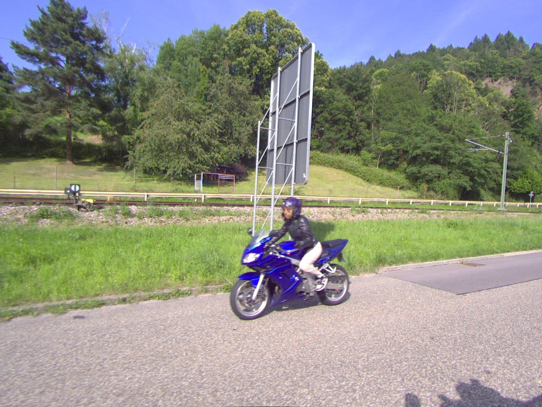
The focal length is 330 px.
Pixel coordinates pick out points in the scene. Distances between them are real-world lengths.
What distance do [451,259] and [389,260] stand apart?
2.41m

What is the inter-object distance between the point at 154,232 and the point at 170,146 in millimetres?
27973

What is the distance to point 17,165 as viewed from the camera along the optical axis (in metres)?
34.5

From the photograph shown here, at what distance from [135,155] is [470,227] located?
1249 inches

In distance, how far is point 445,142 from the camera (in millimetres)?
46540

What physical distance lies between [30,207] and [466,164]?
51713 mm

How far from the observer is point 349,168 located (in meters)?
56.1

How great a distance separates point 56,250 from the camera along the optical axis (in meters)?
6.66

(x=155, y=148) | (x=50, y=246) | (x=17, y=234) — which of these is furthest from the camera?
(x=155, y=148)

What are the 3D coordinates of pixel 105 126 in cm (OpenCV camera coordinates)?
(-1960, -876, 3947)

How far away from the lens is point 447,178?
158 feet

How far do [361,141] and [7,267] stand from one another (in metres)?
62.7

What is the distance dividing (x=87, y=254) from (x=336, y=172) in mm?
50123

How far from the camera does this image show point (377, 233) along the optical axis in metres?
11.6

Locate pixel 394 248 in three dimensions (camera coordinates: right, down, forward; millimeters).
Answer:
(3501, 1213, 9447)

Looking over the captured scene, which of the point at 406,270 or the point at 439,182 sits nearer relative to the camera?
the point at 406,270

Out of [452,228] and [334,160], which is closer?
[452,228]

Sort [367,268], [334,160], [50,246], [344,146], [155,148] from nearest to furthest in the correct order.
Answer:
[367,268], [50,246], [155,148], [334,160], [344,146]

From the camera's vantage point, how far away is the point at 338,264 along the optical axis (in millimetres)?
4922

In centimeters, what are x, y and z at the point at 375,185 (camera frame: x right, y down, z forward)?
(1573, -268, 5008)

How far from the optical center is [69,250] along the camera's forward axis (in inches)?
273

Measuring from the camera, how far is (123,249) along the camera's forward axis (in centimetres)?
713

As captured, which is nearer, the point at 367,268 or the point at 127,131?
the point at 367,268
